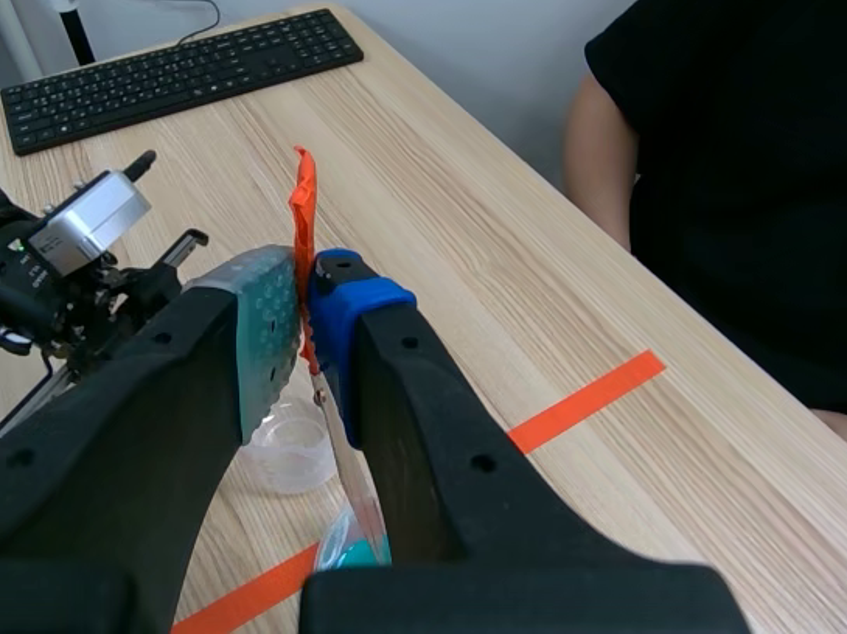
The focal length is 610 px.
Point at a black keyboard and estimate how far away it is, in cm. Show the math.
Position in the image: (184, 73)
Edges: (7, 124), (347, 32)
Apparent span = sqrt((347 - 7)**2 + (124 - 32)**2) = 352 px
Real span ~ 41.7 cm
Distance = focal length * real span / apparent span = 610 * 41.7 / 352 = 72.3 cm
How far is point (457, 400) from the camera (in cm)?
7.6
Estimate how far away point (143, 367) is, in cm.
8.0
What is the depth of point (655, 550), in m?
0.394
